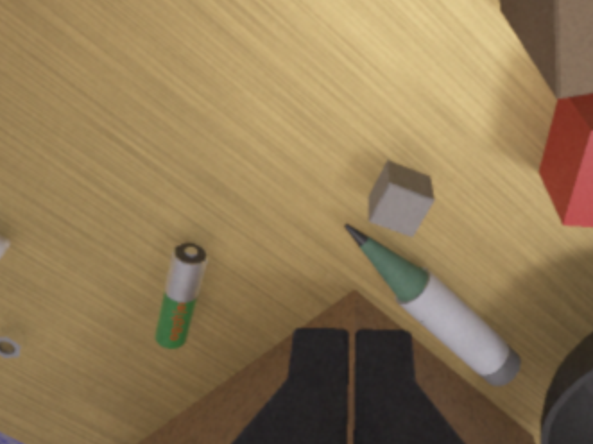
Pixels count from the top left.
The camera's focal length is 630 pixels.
Input: Is the nut at (8, 342) less than 20 centimeters from the camera? Answer yes or no.
Output: No
Input: Is distance camera to the marker at (441, 312) smaller than 20 centimeters? Answer yes or no.
Output: No
Input: In three-dimensional space, how far apart are the point at (326, 203) and the block at (400, 199) in centimetres? Roughly is fine.
Output: 4 centimeters
